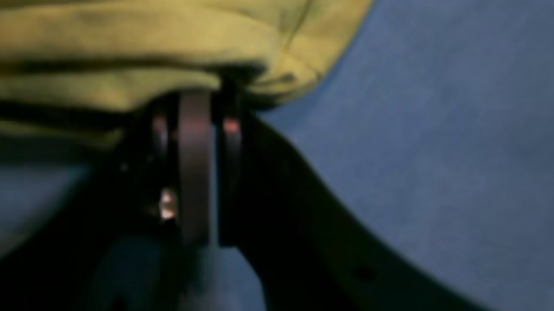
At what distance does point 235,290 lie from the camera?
5.10 inches

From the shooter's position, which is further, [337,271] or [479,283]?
[479,283]

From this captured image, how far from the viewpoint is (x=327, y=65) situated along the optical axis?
11.0 cm

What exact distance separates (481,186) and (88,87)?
0.112 m

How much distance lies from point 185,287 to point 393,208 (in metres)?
0.070

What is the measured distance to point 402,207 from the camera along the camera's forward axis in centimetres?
12.4

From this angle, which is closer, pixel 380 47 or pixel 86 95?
pixel 86 95

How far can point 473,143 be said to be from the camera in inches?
4.81

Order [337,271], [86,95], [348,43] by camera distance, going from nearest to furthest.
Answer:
[337,271] → [86,95] → [348,43]

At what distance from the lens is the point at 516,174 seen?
0.400 feet

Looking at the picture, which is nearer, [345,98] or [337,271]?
[337,271]

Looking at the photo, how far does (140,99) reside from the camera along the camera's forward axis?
97 millimetres

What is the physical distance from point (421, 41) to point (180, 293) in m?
0.109

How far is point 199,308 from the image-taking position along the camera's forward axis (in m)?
0.130

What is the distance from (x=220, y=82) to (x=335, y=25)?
0.036 m

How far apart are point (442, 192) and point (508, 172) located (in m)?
0.018

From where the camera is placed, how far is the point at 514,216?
12.3 cm

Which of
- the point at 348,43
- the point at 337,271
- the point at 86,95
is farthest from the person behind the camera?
the point at 348,43

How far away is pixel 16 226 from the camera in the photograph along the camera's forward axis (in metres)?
0.129

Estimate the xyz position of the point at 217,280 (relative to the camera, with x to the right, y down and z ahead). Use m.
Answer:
(-0.020, 0.041, 0.129)

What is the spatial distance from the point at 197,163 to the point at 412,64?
71 millimetres

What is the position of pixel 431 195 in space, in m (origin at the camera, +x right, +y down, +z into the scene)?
(0.043, 0.011, 0.123)

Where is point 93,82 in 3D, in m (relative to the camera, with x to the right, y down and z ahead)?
(-0.048, -0.019, 0.095)
